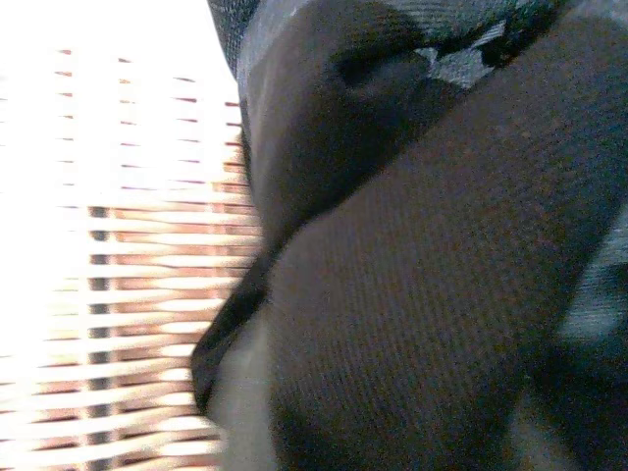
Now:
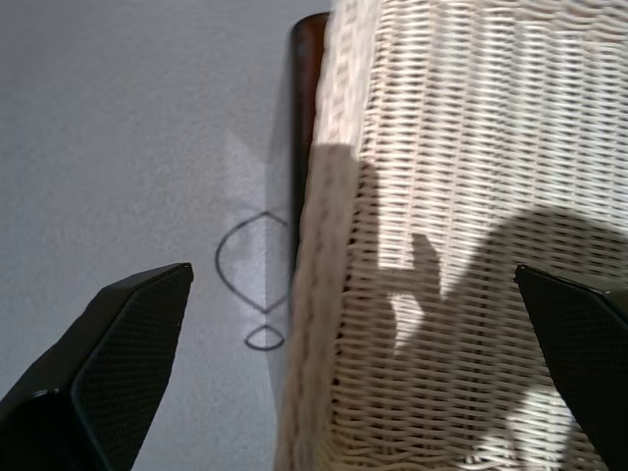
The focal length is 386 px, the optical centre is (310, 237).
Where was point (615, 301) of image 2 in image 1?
on the gripper
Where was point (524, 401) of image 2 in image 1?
out of view
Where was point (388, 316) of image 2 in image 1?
out of view
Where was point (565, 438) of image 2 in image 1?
out of view
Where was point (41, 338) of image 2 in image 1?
out of view
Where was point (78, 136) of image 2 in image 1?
out of view
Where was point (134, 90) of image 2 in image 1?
out of view
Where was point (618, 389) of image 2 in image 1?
on the gripper
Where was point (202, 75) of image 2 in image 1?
out of view
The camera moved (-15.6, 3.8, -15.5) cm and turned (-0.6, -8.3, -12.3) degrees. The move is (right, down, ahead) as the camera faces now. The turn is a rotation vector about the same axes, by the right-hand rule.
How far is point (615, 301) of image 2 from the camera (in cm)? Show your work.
Same point in image 1: it moves with the camera, so can't triangulate
Estimated depth ≈ 7.5 cm
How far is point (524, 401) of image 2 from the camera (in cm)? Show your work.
Same point in image 1: out of view, so can't triangulate
Estimated depth ≈ 21.7 cm
